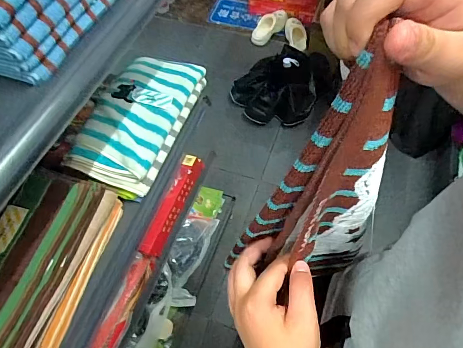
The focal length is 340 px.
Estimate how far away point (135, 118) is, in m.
0.734
